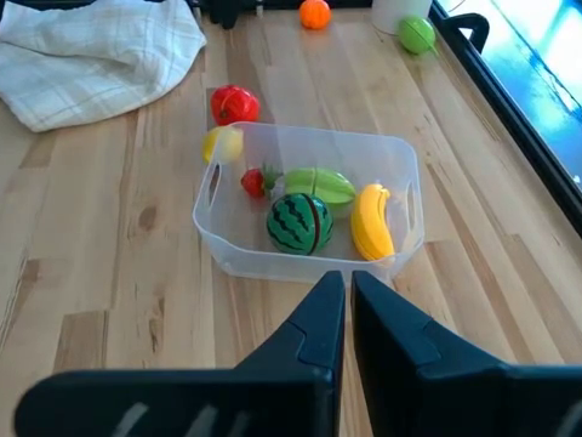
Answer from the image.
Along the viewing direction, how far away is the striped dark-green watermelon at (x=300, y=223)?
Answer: About 38.3cm
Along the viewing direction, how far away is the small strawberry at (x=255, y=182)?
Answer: About 43.9cm
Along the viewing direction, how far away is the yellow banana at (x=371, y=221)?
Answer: About 38.6cm
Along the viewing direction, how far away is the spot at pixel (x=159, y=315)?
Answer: About 36.6cm
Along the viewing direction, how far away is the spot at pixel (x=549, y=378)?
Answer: About 3.4cm
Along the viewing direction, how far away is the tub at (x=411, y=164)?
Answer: About 40.3cm
